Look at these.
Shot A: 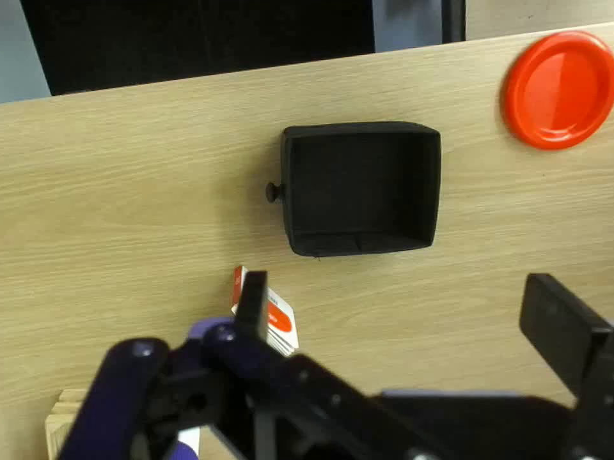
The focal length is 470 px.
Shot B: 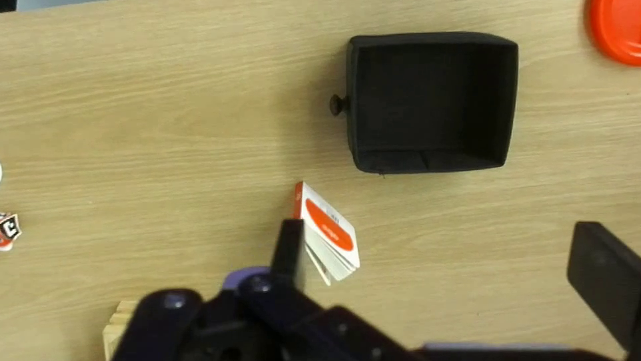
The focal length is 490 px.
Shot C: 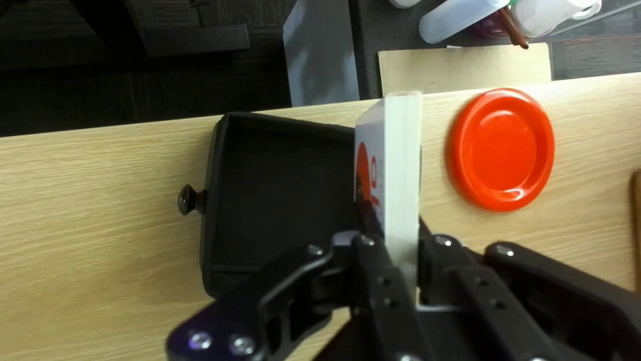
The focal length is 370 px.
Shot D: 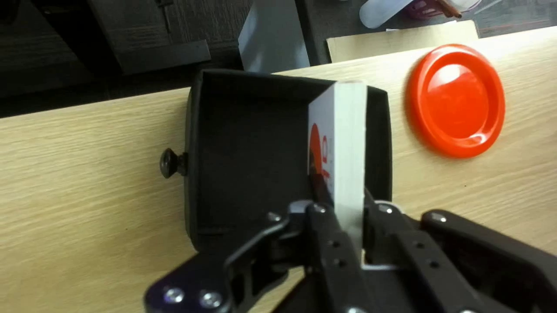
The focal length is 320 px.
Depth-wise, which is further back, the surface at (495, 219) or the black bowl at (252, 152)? The surface at (495, 219).
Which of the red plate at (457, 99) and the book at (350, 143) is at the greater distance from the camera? The red plate.
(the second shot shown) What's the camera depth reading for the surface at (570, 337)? 27.4 inches.
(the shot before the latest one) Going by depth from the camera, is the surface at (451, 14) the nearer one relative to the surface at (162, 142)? No.
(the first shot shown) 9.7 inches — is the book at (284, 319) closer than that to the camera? No.
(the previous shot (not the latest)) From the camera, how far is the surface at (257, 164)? 12.8 inches.
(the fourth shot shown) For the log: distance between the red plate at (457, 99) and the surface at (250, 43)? 27.5 inches.
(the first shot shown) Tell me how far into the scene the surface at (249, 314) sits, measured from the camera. 5.0 inches.
